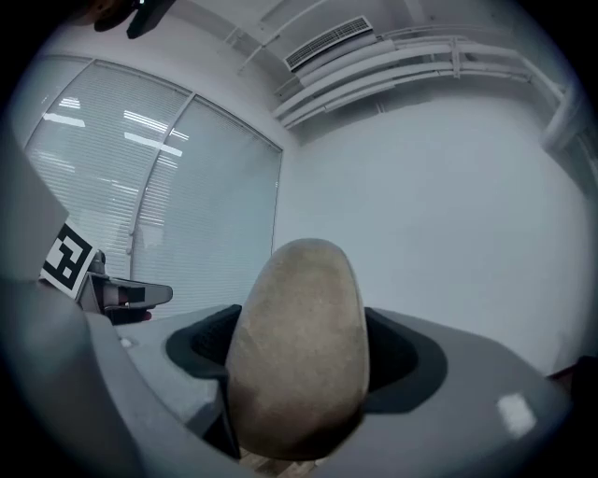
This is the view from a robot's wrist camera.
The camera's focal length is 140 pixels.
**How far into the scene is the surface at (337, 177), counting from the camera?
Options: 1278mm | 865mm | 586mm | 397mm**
1278mm

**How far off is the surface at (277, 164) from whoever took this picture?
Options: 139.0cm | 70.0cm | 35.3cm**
139.0cm

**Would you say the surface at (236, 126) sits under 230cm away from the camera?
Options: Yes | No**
Yes

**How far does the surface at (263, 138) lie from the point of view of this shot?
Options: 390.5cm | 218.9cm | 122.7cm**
122.7cm

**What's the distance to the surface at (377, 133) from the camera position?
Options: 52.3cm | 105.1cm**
105.1cm

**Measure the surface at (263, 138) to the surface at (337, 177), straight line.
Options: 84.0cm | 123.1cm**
84.0cm

